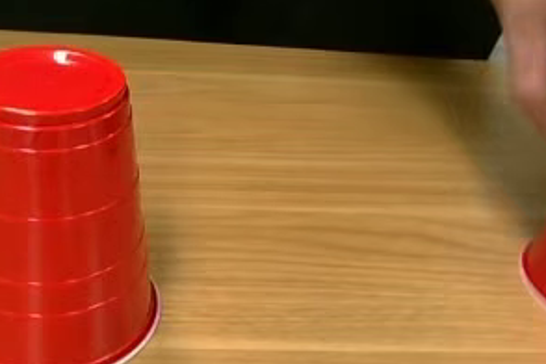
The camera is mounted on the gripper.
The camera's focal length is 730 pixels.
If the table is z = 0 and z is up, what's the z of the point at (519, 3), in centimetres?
13.7
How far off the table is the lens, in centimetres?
23.1
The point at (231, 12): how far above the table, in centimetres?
1.8
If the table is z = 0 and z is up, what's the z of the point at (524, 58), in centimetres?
11.6
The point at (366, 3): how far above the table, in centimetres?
3.6
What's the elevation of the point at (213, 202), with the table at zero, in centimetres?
0.0
